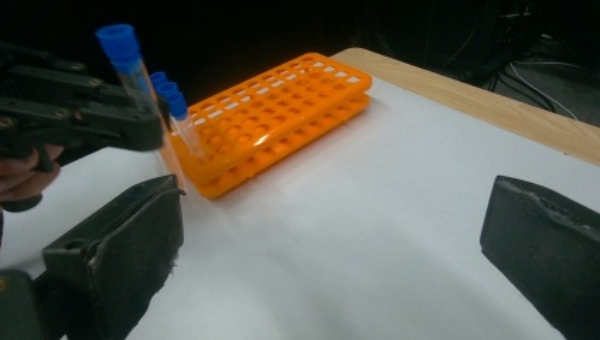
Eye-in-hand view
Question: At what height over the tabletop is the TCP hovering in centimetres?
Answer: 15.1 cm.

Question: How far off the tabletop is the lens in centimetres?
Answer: 23.3 cm.

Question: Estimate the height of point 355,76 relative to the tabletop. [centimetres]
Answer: 4.7 cm.

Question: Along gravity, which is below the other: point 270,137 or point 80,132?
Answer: Point 270,137.

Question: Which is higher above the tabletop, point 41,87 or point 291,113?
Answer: Point 41,87.

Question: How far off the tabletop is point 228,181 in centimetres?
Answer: 2.0 cm.

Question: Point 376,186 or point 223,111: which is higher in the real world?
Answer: Point 223,111.

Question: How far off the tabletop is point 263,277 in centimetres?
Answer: 0.0 cm.

